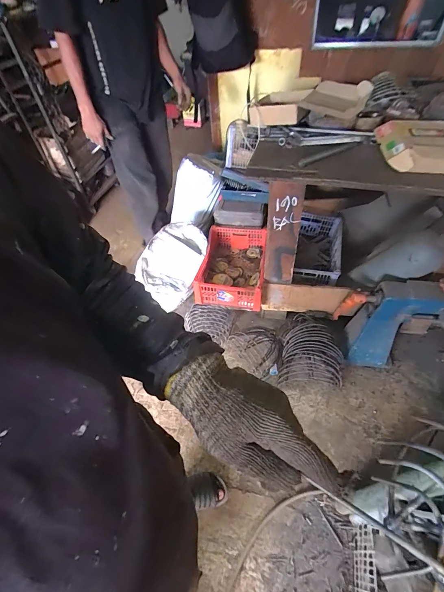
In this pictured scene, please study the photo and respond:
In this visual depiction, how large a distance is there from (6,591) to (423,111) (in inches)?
62.42

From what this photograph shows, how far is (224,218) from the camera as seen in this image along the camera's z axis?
160.4 centimetres

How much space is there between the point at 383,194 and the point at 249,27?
1010 mm

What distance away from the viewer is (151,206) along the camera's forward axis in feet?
5.106

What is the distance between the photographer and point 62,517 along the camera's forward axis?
185 mm

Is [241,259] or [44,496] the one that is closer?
[44,496]

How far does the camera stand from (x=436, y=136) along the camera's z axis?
1.027 meters

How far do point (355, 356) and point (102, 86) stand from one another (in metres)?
1.580

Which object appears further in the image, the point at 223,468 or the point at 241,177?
the point at 241,177

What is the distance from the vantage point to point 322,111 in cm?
114.6

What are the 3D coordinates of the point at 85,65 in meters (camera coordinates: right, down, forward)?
(-0.527, -0.888, 1.141)

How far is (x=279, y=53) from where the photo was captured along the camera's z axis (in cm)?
152.5

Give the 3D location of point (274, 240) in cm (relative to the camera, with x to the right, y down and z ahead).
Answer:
(21.2, -22.7, 120.2)

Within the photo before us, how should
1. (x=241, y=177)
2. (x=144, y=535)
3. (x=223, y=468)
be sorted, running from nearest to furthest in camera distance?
(x=144, y=535) < (x=223, y=468) < (x=241, y=177)

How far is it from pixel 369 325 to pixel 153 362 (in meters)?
1.138

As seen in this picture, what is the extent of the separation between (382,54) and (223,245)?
1.130m

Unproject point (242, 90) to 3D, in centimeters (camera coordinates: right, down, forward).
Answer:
(11.4, -116.9, 168.3)

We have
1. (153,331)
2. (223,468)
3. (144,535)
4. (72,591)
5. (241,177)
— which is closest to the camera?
(72,591)

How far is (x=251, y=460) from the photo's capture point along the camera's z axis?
25.8cm

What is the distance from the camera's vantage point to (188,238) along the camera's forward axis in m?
1.454

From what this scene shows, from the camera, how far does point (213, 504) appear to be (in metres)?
1.013

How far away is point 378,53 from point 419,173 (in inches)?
29.85

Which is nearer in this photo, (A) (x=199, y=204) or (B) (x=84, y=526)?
(B) (x=84, y=526)
